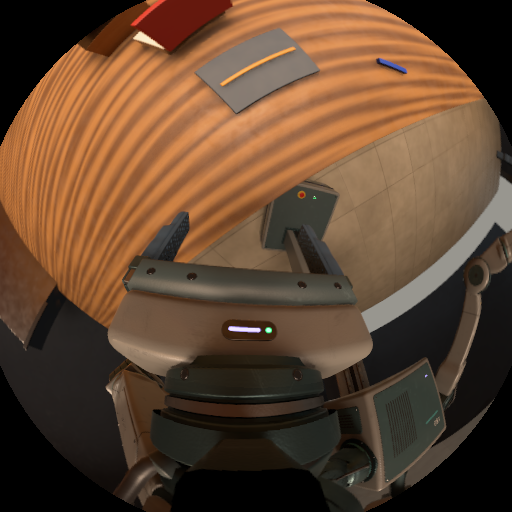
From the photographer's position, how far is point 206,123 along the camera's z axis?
21.7cm

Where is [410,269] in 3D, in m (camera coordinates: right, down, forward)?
(2.469, 0.216, 1.869)

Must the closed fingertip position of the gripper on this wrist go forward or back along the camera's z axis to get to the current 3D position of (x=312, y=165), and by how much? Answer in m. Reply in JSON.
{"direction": "forward", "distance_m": 0.113}

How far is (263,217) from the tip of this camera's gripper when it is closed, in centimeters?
108.3

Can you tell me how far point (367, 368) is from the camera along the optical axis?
2.748 m

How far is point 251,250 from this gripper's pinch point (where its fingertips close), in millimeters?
1358

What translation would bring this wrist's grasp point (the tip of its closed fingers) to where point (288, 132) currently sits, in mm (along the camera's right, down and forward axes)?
(68, -187, 74)

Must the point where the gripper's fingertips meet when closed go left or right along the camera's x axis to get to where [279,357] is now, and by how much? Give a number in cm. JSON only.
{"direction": "right", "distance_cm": 1.8}

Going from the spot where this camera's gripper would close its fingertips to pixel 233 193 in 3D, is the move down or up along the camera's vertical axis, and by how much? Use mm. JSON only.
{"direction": "up", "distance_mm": 91}

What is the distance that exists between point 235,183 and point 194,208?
100 mm

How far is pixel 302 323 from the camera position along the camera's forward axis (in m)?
0.058

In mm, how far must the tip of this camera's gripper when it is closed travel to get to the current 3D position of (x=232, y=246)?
1336

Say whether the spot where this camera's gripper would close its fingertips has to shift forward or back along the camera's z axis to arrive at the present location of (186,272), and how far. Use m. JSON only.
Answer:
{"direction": "back", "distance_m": 0.090}

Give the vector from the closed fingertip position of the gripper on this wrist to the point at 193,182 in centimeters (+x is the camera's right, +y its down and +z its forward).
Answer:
(-11.0, -11.2, 12.5)

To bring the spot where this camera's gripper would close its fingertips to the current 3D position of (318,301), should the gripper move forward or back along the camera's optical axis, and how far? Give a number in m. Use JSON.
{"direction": "back", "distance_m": 0.092}

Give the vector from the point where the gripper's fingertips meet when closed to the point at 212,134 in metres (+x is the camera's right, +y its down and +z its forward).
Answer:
(-0.065, -0.182, 0.071)

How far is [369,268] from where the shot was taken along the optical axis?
5.786 feet

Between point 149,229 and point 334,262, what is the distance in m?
0.391

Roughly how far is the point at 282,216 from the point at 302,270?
0.413 m

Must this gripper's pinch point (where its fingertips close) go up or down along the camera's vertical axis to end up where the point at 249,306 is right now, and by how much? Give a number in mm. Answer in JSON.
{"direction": "down", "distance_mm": 49}
